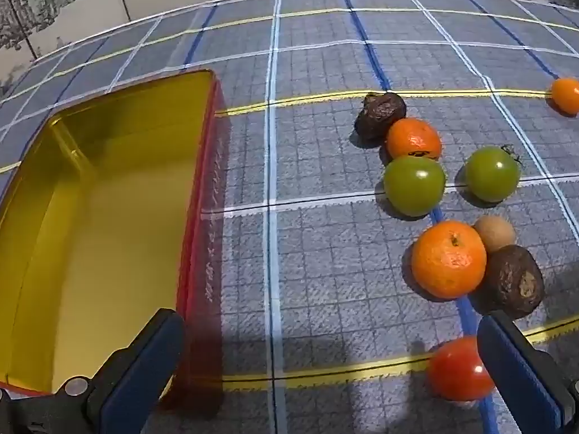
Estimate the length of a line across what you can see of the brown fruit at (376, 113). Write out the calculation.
Real size ≈ 2.6 cm
Endpoints: (363, 101), (390, 127)
Size in the image = √((390 - 363)² + (127 - 101)²) = 37 px
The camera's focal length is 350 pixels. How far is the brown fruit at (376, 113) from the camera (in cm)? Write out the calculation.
Distance from the camera = focal length · real size / size in the image = 350 · 2.6 / 37 = 24.6 cm
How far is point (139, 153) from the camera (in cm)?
25.9
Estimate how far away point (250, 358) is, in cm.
16.3
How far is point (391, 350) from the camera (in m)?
0.162
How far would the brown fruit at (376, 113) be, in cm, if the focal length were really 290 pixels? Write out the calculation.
Distance from the camera = focal length · real size / size in the image = 290 · 2.6 / 37 = 20.4 cm
